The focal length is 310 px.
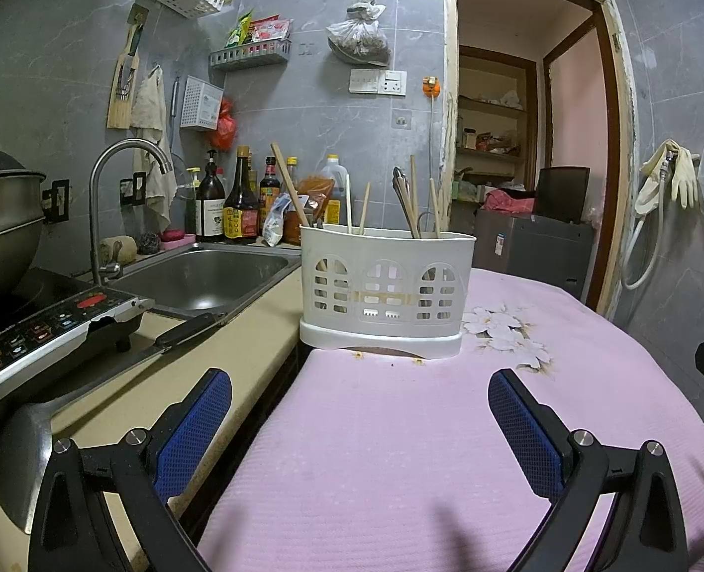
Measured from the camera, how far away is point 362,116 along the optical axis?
81.2cm

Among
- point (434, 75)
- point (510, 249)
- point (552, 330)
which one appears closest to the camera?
point (552, 330)

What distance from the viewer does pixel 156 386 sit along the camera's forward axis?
216mm

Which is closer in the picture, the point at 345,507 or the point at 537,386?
the point at 345,507

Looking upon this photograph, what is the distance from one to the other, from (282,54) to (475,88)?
171.6 centimetres

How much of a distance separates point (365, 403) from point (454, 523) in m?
0.127

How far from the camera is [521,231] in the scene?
1157 mm

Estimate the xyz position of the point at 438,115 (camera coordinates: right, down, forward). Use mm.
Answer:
(254, -506, 781)

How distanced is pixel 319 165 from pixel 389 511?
900 mm

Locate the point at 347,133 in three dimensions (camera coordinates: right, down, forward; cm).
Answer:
(-1.5, -45.8, 83.5)

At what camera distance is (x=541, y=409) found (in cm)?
7.6

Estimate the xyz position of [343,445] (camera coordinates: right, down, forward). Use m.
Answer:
(-0.006, 0.110, 0.190)

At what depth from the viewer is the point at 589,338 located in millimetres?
354

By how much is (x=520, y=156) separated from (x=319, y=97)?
1.695 meters

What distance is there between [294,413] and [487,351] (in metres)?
0.227

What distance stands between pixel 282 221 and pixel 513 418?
745 mm

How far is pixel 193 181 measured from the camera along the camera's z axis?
0.782 m

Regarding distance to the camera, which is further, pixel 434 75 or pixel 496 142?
pixel 496 142

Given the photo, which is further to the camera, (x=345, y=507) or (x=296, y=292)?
(x=296, y=292)

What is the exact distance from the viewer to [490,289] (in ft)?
1.775

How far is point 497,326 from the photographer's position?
1.277ft

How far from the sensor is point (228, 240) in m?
0.776

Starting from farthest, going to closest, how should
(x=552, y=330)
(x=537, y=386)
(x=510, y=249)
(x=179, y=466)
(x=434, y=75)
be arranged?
(x=510, y=249) > (x=434, y=75) > (x=552, y=330) > (x=537, y=386) > (x=179, y=466)
